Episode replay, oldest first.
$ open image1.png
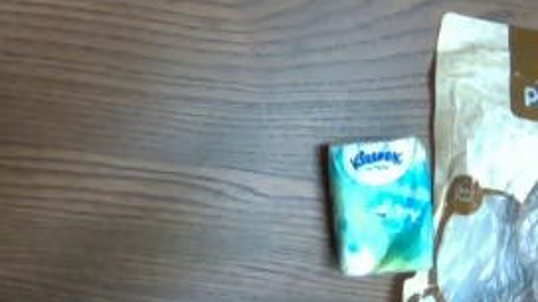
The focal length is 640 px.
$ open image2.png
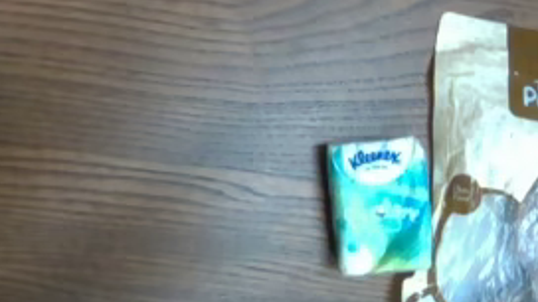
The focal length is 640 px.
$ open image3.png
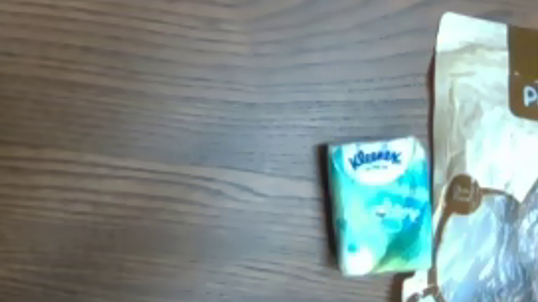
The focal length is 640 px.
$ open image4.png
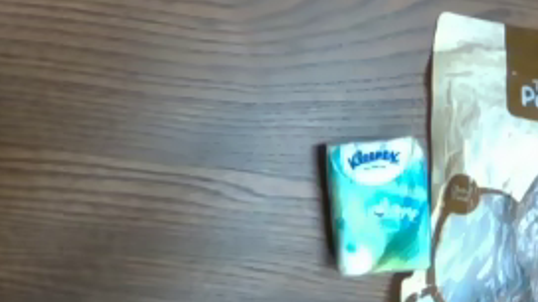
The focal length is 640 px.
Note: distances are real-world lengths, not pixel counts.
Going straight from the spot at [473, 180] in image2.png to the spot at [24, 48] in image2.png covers 269 mm.
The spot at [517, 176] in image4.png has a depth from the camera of 378 mm.
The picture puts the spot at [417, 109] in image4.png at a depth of 400 mm.
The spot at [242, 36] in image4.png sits 384 mm from the camera.
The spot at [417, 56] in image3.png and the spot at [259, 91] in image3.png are 102 mm apart.
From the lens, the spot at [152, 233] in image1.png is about 371 mm away.
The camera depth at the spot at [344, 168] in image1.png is 363 mm.
